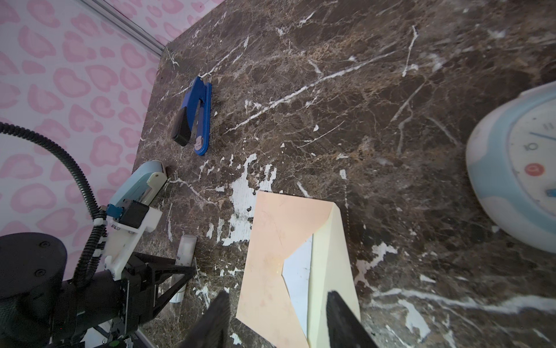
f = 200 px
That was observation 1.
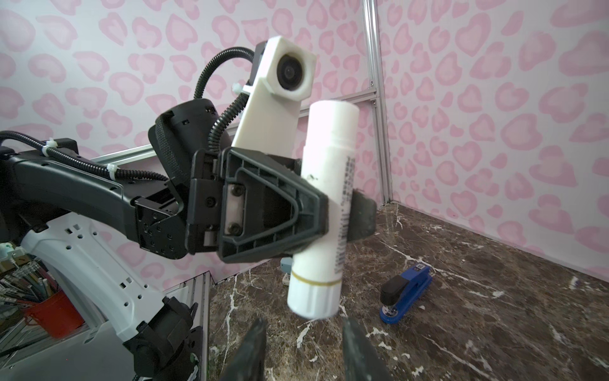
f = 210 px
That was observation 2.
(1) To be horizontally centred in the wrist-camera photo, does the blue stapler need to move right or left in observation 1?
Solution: right
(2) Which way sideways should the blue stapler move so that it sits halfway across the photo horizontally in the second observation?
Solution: left
